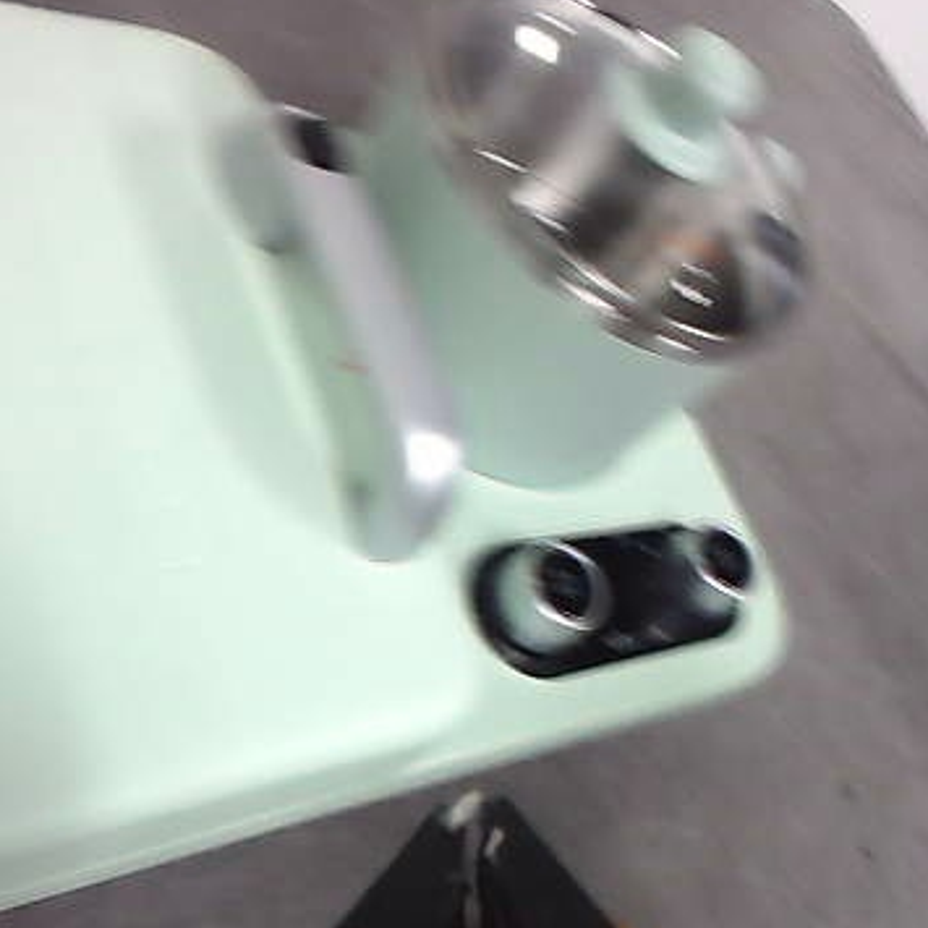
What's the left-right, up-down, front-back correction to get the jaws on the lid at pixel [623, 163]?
0.047 metres right, 0.055 metres up and 0.294 metres forward.

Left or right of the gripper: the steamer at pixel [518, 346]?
Right.

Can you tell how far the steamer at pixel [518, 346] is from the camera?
Depth: 0.369 metres.

